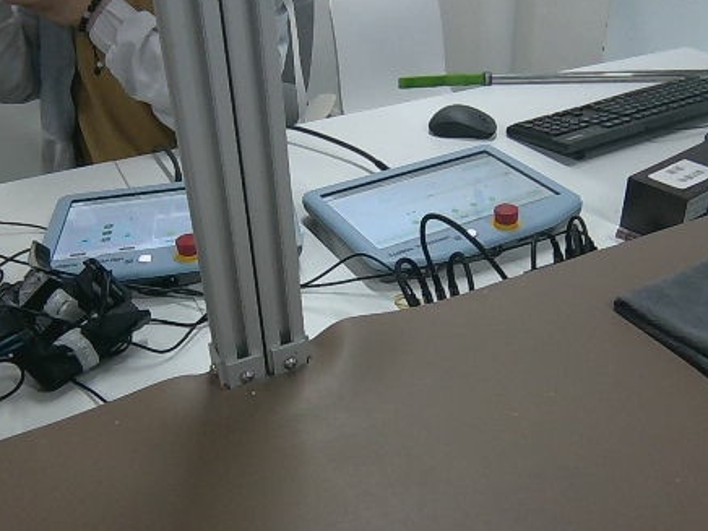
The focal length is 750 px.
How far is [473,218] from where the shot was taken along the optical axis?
0.905 meters

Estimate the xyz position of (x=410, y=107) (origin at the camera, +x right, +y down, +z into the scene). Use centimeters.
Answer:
(9.9, -27.7, 133.4)

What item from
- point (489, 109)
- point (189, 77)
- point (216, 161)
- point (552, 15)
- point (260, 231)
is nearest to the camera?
point (189, 77)

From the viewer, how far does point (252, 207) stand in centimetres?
48.5

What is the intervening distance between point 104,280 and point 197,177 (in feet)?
1.111

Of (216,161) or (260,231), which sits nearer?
(216,161)

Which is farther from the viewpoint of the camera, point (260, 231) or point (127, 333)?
point (127, 333)

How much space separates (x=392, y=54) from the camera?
2046mm

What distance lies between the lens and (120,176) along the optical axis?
1121 millimetres

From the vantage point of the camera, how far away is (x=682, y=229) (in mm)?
714

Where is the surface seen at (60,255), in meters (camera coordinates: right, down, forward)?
(-0.332, -0.011, 0.866)

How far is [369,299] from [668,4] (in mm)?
1896

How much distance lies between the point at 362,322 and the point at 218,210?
175 mm

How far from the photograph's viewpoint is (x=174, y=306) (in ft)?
2.702

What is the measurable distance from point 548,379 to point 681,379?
0.311 feet

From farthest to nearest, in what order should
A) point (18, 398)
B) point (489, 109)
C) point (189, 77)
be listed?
point (489, 109)
point (18, 398)
point (189, 77)

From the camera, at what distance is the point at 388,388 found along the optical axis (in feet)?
1.759

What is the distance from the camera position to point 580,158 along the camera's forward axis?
111.8cm

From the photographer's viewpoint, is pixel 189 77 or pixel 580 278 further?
pixel 580 278

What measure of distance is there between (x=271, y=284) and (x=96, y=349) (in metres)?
0.283

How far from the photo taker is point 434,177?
1.007 meters

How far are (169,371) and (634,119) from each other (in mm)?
830

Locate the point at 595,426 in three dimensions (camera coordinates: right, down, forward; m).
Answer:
(0.161, 0.108, 0.497)
